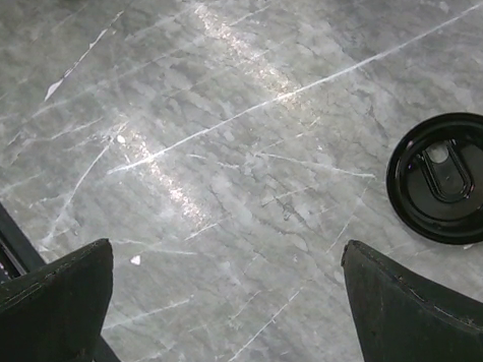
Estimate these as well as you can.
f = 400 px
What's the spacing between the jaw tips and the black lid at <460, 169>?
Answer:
The black lid at <460, 169> lies roughly 8.3 inches from the fingertips.
